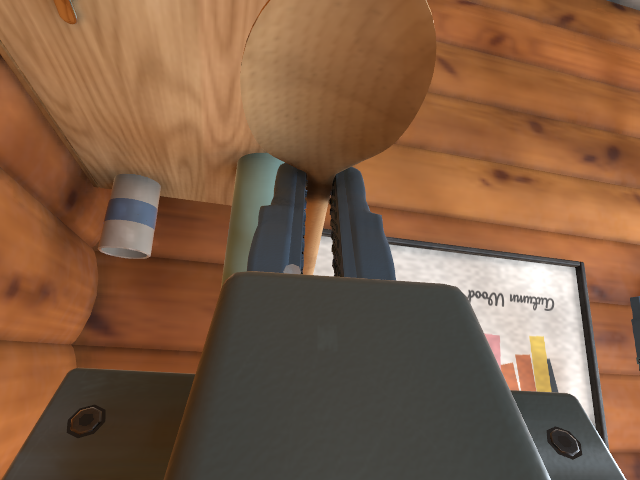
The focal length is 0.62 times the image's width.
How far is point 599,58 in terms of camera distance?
1.145 m

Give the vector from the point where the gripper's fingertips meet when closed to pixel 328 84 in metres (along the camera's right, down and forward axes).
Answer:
(0.003, -0.018, -0.058)

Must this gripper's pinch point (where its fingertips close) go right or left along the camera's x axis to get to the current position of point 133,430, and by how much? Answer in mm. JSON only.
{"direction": "left", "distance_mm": 25}

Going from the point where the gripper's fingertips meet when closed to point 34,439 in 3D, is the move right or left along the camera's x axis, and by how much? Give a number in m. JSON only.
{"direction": "left", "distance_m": 0.036}

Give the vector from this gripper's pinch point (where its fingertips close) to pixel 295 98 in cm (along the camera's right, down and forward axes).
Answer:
(-0.6, -1.6, -5.4)

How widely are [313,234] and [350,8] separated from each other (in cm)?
13.5

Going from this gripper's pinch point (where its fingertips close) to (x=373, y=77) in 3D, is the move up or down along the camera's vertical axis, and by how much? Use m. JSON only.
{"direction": "up", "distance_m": 0.019}

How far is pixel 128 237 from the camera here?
515 millimetres

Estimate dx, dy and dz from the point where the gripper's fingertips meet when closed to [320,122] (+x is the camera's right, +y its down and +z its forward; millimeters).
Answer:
(1, -13, -42)

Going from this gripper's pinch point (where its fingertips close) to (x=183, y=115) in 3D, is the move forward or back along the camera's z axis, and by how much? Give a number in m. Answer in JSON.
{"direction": "forward", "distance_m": 0.231}

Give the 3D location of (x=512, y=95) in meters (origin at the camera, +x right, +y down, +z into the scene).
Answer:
(0.488, -0.367, 1.031)

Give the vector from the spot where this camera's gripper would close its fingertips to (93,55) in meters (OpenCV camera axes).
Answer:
(-0.180, -0.123, 0.156)

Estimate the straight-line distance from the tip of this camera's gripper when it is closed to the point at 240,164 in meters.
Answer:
0.326

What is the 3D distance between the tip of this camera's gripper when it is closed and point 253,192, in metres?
0.293

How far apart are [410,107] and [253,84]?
43 mm

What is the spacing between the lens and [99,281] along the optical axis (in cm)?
67.6

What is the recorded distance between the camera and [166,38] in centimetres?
30.1

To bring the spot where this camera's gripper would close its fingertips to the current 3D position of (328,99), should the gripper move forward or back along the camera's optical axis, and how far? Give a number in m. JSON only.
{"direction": "back", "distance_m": 0.052}

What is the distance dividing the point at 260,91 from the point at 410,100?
40 mm

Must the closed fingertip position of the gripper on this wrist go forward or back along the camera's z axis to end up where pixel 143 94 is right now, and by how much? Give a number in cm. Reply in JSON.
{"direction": "forward", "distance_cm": 20.2}
